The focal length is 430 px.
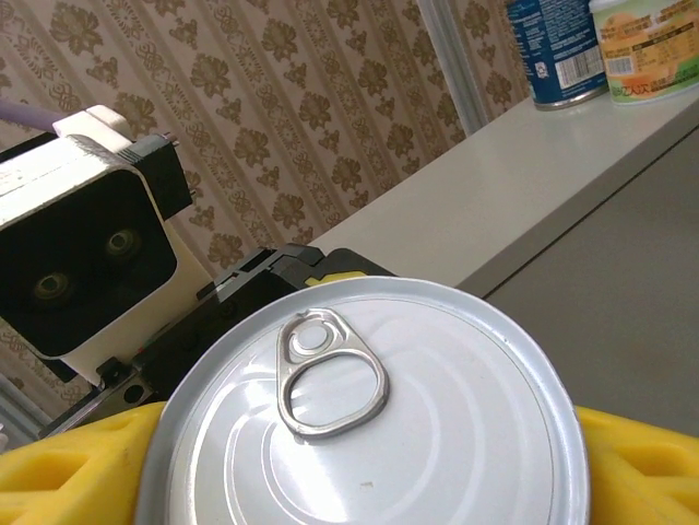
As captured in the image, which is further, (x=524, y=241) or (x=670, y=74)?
(x=670, y=74)

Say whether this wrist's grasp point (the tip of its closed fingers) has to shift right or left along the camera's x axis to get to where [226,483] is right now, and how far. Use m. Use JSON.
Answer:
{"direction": "left", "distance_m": 0.024}

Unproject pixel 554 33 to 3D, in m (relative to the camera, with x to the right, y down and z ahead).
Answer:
(0.182, -0.206, 0.380)

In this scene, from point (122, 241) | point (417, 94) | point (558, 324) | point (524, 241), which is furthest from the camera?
point (417, 94)

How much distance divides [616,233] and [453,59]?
70.5cm

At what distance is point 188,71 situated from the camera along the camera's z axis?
0.70 metres

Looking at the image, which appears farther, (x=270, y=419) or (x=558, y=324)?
(x=558, y=324)

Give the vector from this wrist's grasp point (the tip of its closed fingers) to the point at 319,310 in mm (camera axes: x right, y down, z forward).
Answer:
(-9, -25, 3)

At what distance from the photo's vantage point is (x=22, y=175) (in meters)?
0.09

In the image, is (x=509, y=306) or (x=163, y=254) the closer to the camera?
(x=163, y=254)

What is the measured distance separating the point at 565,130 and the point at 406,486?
380 millimetres

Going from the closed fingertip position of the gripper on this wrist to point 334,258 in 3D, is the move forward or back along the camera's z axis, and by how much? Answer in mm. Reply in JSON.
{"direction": "forward", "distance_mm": 56}

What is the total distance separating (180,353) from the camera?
130mm

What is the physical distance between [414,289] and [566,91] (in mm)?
401

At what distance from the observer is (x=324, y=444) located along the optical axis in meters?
0.08

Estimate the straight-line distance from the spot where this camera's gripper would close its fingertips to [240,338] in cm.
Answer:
3.3

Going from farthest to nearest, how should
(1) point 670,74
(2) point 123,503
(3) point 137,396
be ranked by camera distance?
(1) point 670,74 → (3) point 137,396 → (2) point 123,503

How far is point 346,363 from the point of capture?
0.281ft

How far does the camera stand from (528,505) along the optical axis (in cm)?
6.1

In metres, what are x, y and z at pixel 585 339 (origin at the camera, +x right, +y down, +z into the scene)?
(0.172, 0.057, 0.313)

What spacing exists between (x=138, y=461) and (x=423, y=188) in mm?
367

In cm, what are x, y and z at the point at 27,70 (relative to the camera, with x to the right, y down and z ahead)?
(-47.7, -28.1, 61.9)

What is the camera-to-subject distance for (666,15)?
301 millimetres

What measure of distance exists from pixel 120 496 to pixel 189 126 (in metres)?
0.75

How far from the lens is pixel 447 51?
876 millimetres

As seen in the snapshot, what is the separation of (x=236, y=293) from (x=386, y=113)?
2.629 ft

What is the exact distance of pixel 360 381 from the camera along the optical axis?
8.2cm
